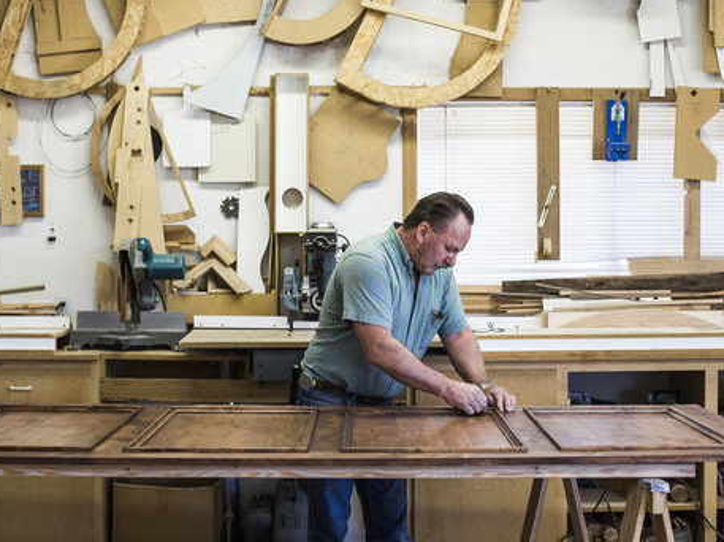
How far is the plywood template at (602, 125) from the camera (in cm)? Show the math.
Endpoints: (605, 88), (605, 159)
True size ≈ 36.6 cm
Size in the image = 159 − 88 = 71 px
Focal length ≈ 680 px
Depth = focal length × true size / size in the image = 680 × 36.6 / 71 = 350.5 cm
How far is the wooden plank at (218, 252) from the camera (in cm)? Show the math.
Endpoints: (200, 246), (237, 259)
True size ≈ 19.7 cm
Size in the image = √((237 − 200)² + (259 − 246)²) = 39 px
Depth = focal length × true size / size in the image = 680 × 19.7 / 39 = 343.5 cm
